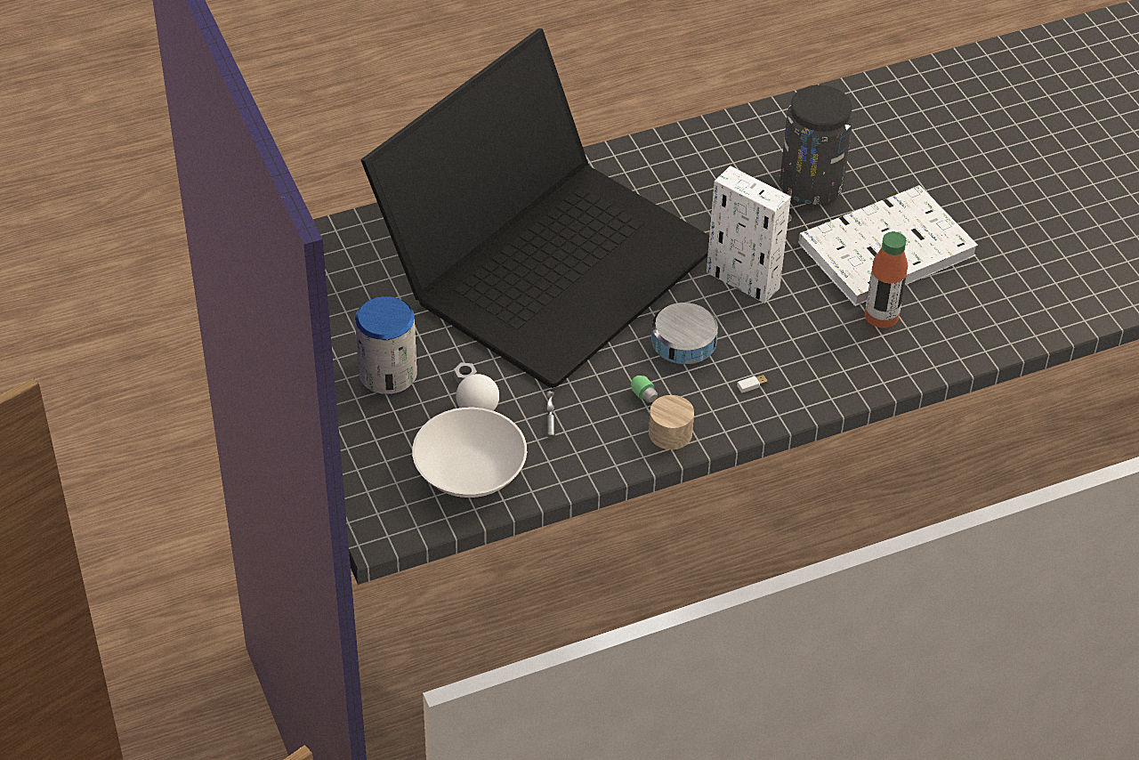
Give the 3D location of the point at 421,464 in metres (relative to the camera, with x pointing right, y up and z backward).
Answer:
(-0.181, -0.104, -2.840)

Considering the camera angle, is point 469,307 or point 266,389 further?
point 469,307

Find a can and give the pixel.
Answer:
(684, 333)

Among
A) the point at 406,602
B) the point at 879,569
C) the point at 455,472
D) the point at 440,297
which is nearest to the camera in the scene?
the point at 879,569

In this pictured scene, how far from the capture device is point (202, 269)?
306.1 centimetres

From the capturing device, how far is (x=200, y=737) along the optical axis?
12.106ft

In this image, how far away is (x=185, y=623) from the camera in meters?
3.839

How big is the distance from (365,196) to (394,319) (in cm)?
168.1

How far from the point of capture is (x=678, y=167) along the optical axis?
3251 mm

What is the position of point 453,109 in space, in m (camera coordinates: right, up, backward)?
(-0.152, 0.353, -3.037)

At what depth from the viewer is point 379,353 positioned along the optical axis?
2.893 m

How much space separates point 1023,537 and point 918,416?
1429 mm

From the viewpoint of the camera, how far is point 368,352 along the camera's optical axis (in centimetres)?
289.9

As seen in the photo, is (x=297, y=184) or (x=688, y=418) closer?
(x=688, y=418)

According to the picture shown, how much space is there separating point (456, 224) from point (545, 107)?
0.217m

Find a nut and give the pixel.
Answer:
(464, 369)

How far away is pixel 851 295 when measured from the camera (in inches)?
121.13

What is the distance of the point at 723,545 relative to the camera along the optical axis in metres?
3.969

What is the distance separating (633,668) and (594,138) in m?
2.201
